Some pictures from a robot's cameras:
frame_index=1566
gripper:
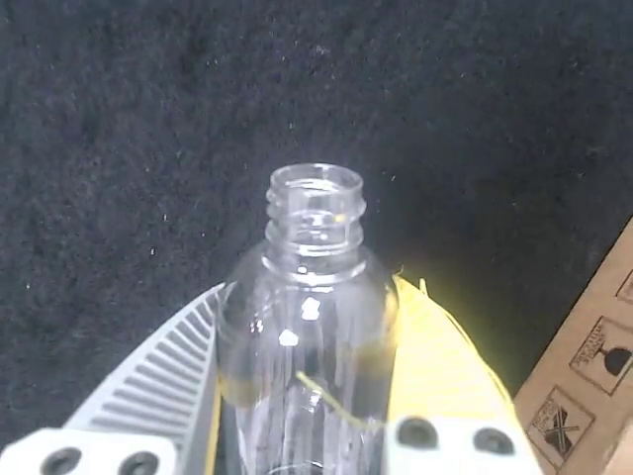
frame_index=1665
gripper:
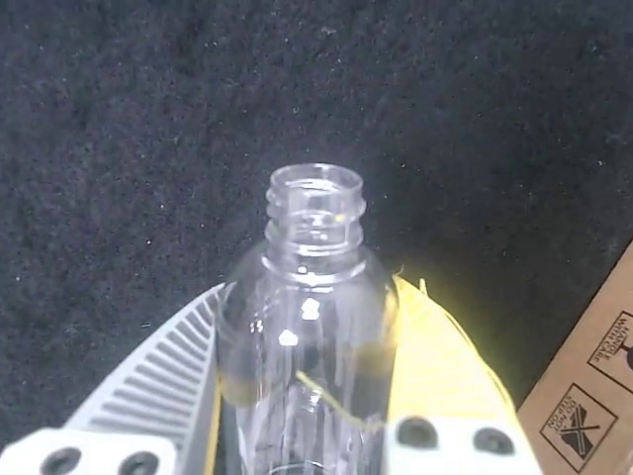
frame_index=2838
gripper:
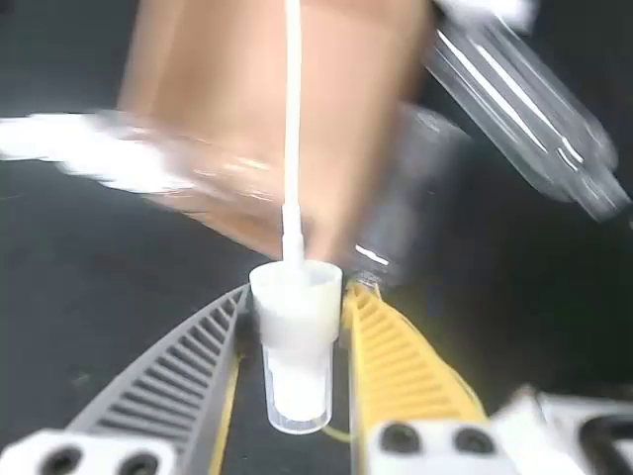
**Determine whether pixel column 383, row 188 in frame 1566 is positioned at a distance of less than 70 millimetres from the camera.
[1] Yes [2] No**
2

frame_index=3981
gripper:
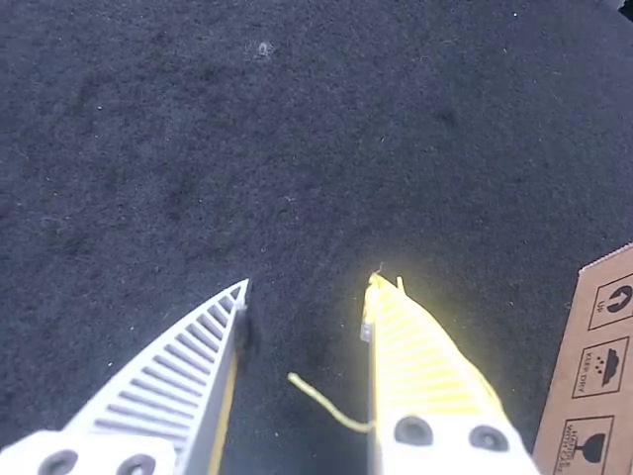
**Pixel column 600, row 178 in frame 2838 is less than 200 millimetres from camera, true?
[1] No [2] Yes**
1

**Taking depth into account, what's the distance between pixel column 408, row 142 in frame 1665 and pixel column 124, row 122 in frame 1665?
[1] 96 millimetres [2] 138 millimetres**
1

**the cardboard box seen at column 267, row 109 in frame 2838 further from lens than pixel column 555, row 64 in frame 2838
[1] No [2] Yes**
2

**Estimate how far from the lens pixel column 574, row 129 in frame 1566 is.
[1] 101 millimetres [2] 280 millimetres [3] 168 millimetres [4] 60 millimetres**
3

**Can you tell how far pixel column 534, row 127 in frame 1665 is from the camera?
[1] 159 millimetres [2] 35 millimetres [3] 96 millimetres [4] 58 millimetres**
1

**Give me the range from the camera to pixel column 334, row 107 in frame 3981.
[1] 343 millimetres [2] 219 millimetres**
2

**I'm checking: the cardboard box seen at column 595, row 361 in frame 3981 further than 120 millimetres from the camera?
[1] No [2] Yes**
2

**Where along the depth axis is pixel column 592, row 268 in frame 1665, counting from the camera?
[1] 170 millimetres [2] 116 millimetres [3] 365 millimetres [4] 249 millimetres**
1

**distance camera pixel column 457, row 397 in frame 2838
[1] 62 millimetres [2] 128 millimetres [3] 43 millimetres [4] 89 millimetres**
4

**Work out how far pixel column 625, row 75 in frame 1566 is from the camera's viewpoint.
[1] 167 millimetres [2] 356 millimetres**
1

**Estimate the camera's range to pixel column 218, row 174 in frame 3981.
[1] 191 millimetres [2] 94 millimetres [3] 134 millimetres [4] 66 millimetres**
1

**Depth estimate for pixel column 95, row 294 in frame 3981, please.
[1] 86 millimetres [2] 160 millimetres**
2

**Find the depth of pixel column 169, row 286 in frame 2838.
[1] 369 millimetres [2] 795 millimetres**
1

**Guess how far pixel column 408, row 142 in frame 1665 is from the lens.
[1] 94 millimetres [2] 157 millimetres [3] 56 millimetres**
2

